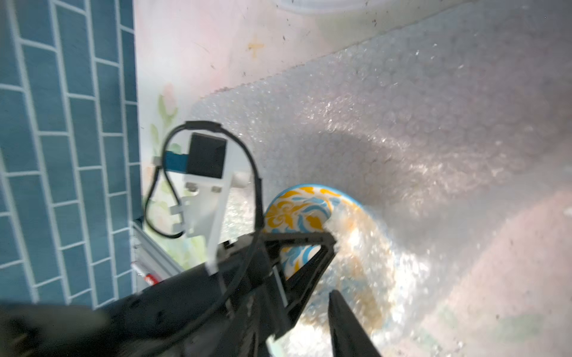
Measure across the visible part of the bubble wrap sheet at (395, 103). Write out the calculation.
Physical span ≈ 13.6 cm
Edges: (372, 38), (435, 211)
Span in pixels = √((435 − 372)² + (211 − 38)²) = 184 px
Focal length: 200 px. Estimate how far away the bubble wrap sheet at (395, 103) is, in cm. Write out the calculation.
Depth = focal length × physical span ÷ span in pixels = 200 × 13.6 ÷ 184 = 14.8 cm
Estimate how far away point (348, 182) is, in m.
0.188
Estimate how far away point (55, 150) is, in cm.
35.9
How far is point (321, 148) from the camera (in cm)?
19.7
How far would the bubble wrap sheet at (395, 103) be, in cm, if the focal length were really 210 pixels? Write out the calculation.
Depth = focal length × physical span ÷ span in pixels = 210 × 13.6 ÷ 184 = 15.5 cm
